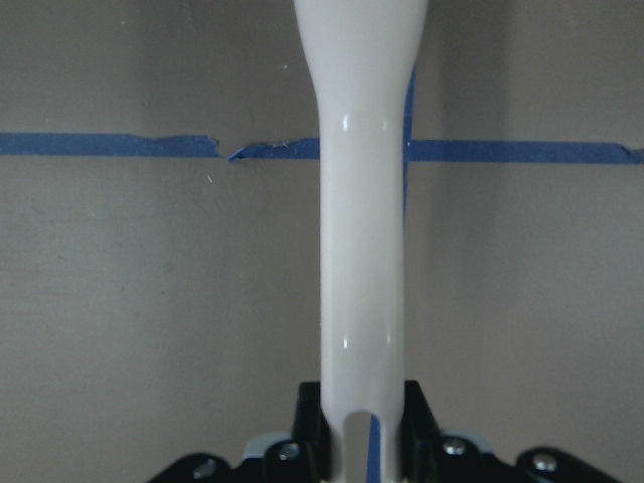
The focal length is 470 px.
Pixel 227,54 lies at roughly 201 millimetres from the camera.
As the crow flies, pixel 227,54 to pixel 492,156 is 127 millimetres.
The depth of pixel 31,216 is 220 millimetres.
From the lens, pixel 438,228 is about 226 millimetres away.
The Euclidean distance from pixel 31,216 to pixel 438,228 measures 195 millimetres.
